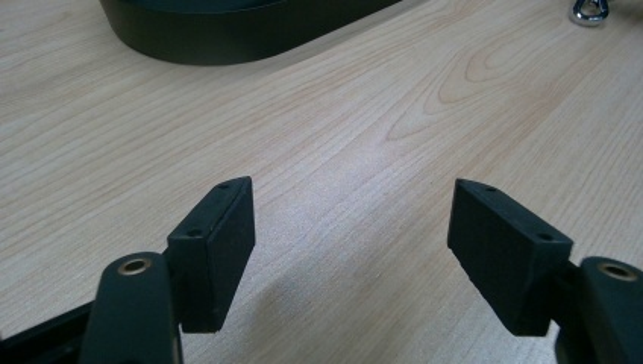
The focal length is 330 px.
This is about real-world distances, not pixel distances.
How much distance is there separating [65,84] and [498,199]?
0.21m

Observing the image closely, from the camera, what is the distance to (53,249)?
121mm

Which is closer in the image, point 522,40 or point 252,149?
point 252,149

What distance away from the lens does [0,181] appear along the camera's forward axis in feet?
0.45

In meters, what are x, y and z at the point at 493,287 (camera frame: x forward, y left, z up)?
(0.078, -0.041, -0.025)

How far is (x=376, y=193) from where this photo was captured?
0.14 m

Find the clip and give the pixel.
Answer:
(589, 11)

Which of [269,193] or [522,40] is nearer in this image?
[269,193]

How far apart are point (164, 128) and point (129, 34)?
0.07 metres

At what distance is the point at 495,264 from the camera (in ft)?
0.25

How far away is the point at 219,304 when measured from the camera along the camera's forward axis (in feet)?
0.23

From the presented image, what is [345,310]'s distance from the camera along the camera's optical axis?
0.11 meters

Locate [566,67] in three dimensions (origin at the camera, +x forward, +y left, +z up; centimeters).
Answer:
(21.0, -15.7, 7.4)

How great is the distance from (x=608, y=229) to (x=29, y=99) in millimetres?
281

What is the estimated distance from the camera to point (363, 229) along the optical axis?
0.435 ft

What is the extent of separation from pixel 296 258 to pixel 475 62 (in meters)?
0.17

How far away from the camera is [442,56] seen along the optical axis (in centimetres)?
21.1

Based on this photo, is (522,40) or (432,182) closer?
(432,182)
